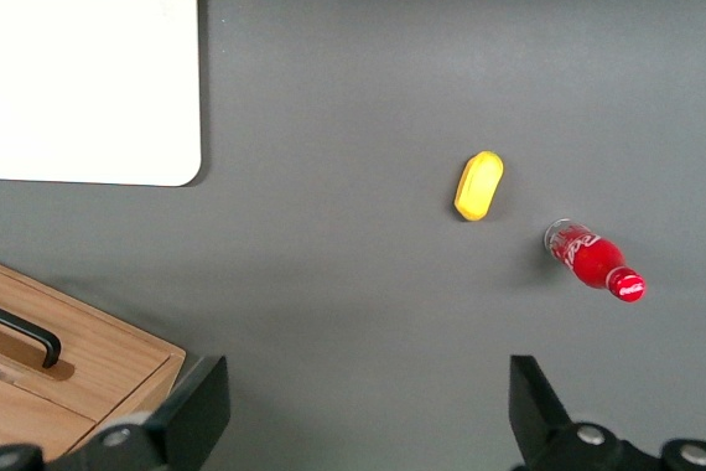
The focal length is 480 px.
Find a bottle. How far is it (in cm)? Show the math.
Pixel: (595, 259)
Edges: (583, 281), (608, 241)
Size in the image = √((608 - 583)² + (281 - 241)²) = 47 px
True size ≈ 4.9 cm
Distance = focal length × true size / size in the image = 480 × 4.9 / 47 = 50.0 cm
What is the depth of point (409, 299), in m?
0.612
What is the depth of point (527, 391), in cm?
11.5
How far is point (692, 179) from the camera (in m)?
0.587
